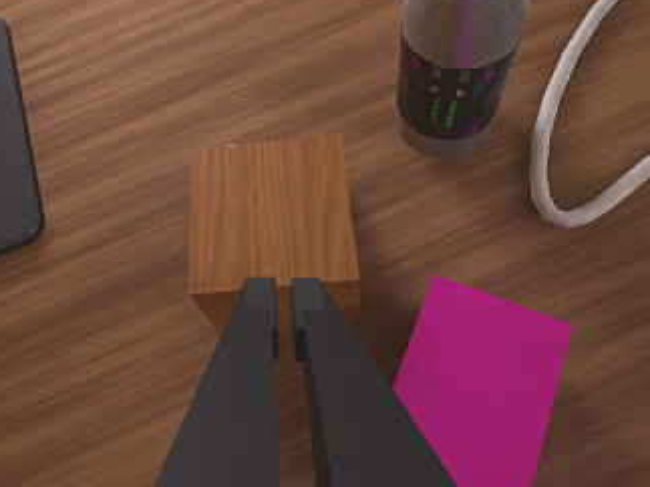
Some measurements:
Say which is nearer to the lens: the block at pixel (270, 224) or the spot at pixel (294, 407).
I'd say the block at pixel (270, 224).
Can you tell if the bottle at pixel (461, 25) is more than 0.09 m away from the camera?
Yes
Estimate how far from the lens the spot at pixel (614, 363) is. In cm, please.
Depth: 23.5 cm.
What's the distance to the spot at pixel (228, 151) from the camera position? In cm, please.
It's 21.4 cm away.
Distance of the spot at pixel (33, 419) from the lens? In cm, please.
Maybe 23.4 cm.
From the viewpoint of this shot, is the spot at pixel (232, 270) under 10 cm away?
No
